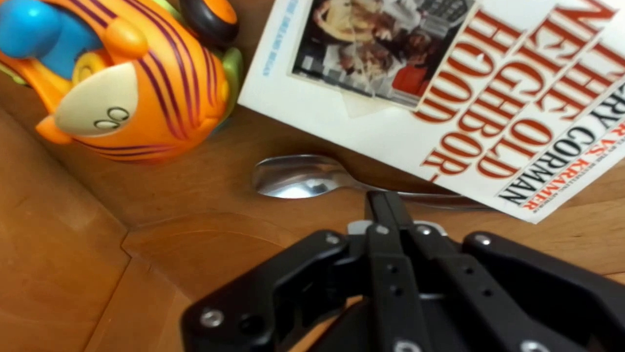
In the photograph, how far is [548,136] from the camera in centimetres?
16.7

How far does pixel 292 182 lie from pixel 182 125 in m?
0.09

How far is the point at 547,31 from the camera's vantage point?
0.14m

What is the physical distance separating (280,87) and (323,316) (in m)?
0.10

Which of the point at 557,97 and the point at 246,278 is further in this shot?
the point at 557,97

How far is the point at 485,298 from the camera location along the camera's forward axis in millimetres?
86

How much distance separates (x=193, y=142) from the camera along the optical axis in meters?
0.18

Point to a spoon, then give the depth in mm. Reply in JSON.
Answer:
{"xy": [302, 177], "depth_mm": 232}

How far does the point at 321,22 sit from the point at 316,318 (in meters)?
0.11

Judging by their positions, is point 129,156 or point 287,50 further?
point 129,156

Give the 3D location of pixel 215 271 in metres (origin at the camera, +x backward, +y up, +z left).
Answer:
(-0.311, -0.082, 0.087)

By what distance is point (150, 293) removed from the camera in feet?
0.96

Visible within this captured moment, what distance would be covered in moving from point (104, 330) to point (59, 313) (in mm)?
35

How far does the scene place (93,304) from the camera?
0.812 feet

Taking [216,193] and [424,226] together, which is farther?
[216,193]

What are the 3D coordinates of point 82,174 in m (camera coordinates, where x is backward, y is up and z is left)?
(-0.250, 0.002, 0.163)

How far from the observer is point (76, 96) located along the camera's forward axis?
5.28 inches

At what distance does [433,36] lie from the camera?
141mm
